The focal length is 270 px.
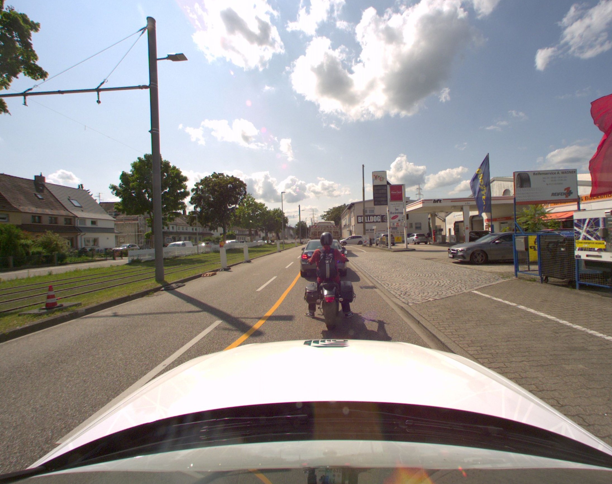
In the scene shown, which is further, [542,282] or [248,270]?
[248,270]

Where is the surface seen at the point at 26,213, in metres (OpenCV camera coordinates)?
(-31.32, -3.15, 32.43)

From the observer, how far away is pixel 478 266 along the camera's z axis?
35.2 ft

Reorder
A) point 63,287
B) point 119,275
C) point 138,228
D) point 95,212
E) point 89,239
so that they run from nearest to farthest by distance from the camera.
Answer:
1. point 63,287
2. point 119,275
3. point 89,239
4. point 95,212
5. point 138,228

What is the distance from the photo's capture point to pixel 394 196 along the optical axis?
24968 mm

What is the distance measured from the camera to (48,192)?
38.5 m

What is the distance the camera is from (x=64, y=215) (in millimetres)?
36774

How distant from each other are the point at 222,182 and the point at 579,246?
40.7m

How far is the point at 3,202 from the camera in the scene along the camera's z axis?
103ft

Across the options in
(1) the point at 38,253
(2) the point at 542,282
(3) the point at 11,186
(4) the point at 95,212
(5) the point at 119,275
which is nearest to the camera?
(2) the point at 542,282

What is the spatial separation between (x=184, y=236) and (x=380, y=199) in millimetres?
54842

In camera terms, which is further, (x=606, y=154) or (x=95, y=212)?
(x=95, y=212)

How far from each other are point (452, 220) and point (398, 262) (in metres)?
38.4

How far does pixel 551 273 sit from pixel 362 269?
272 inches

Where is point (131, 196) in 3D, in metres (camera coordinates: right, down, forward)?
(-14.50, -3.78, 23.58)

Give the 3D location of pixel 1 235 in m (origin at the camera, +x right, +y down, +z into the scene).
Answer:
(-24.45, -0.53, 23.45)

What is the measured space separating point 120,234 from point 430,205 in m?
51.4

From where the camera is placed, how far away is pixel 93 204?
44249 mm

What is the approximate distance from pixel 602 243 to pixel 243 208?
55.1 meters

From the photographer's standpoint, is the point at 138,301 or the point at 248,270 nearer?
the point at 138,301

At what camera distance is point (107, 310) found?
7000 millimetres

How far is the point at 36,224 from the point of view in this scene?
33.6m

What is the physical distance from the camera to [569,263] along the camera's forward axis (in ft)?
19.8
